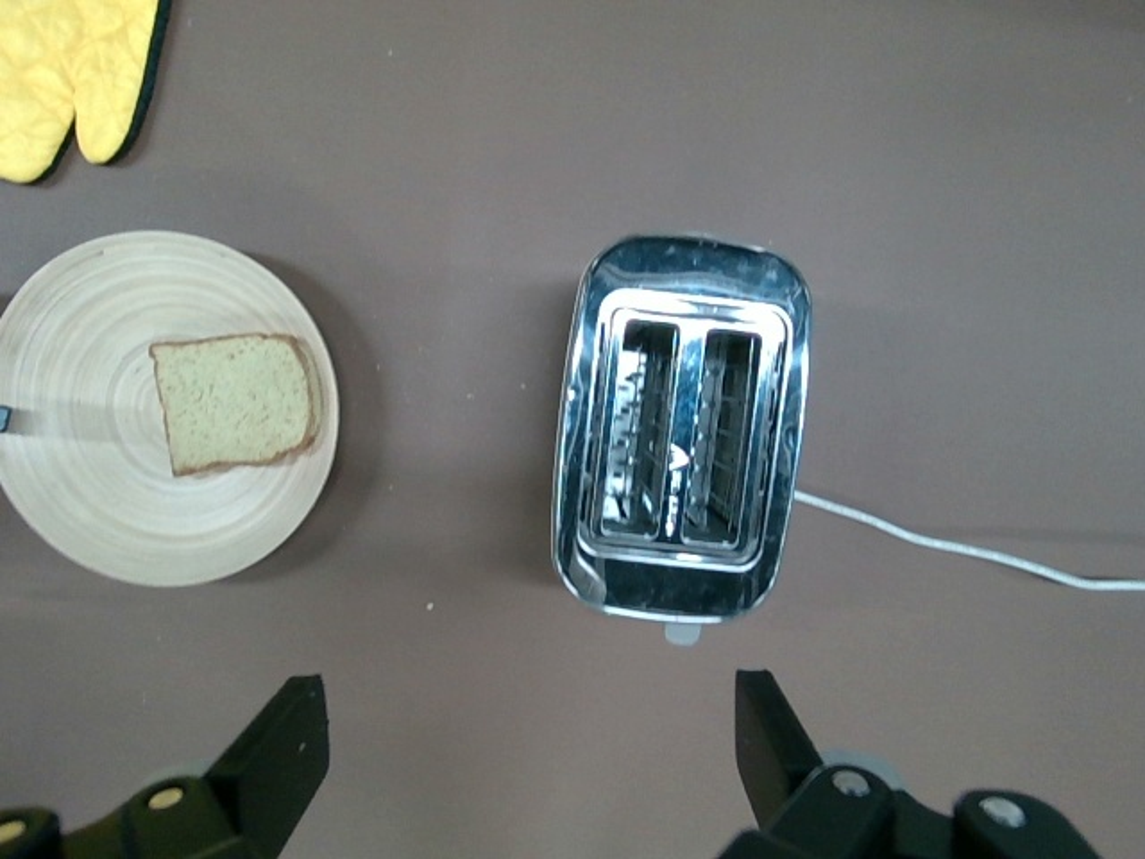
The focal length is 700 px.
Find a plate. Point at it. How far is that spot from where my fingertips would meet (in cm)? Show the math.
Where the fingertips would meet: pixel (531, 684), depth: about 16.4 cm
Plate: pixel (84, 464), depth: about 60.8 cm
Ahead = object depth - fingertip depth = 60.8 - 16.4 = 44.4 cm
Right of the fingertips: about -42.5 cm
Down from the fingertips: about -3.1 cm
Straight-line distance = sqrt(ahead^2 + right^2 + down^2) = sqrt(44.4^2 + (-42.5)^2 + (-3.1)^2) = 61.5 cm
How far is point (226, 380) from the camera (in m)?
0.595
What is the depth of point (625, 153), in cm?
60.2
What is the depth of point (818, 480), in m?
0.619
